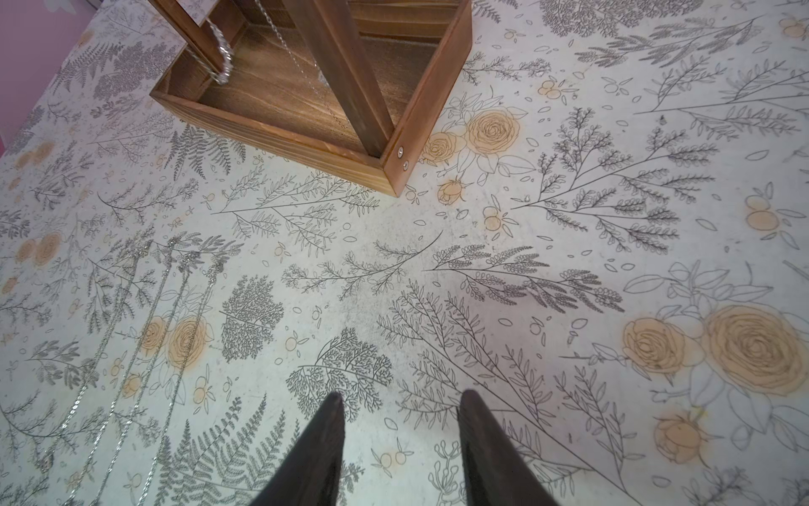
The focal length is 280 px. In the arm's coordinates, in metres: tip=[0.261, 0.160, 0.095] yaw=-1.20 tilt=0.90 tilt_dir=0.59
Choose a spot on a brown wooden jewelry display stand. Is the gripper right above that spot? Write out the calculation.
Brown wooden jewelry display stand: at (389, 49)
Where the gripper would land: (437, 397)
Gap right in the image ≈ -0.034 m
Gap up in the image ≈ 0.283 m
Image right, in the arm's axes = (cos(yaw), sin(yaw)) = (cos(-1.20), sin(-1.20)) = (0.362, -0.932)
Image up, in the arm's axes = (-sin(yaw), cos(yaw)) = (0.932, 0.362)
Move = gap right × image right + gap up × image up = -0.034 × (0.362, -0.932) + 0.283 × (0.932, 0.362) = (0.251, 0.134) m
Goal = tip + move = (0.261, 0.160) + (0.251, 0.134) = (0.512, 0.294) m
Length of the move = √(0.251² + 0.134²) = 0.285 m
Lined up (within 0.02 m)? 0.285 ≥ 0.02, so no
